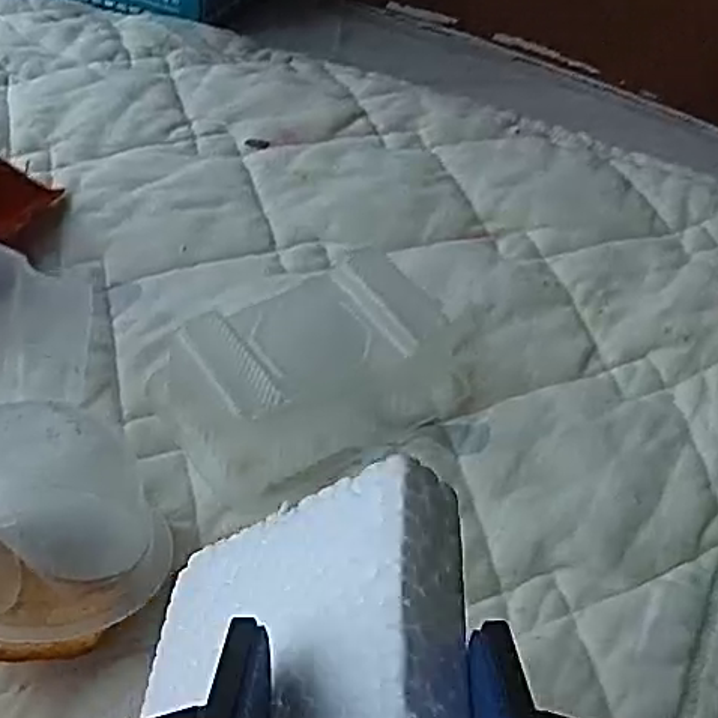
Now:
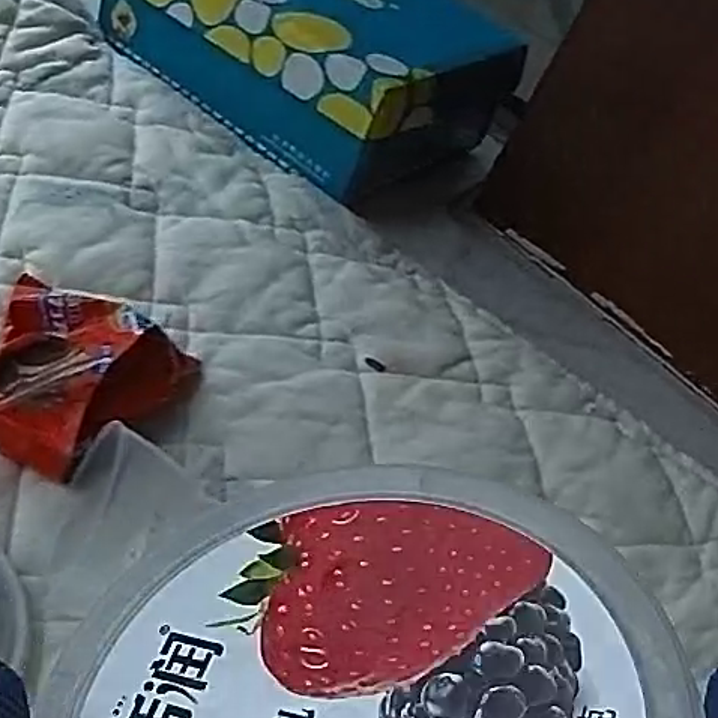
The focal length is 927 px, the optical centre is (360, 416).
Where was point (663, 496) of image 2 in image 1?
[619, 192]
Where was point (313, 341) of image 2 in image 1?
[186, 141]
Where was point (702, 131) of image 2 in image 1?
out of view
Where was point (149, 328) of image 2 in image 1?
out of view
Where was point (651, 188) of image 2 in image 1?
out of view
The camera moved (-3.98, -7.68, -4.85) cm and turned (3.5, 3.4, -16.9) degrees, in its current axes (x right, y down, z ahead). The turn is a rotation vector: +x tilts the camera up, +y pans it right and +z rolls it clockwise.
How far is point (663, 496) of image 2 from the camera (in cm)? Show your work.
Match in image 1: (619, 192)
Lens distortion: too large to triangulate
Estimated depth ≈ 42.7 cm
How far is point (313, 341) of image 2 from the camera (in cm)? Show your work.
Match in image 1: (186, 141)
Lens distortion: too large to triangulate
Estimated depth ≈ 42.1 cm
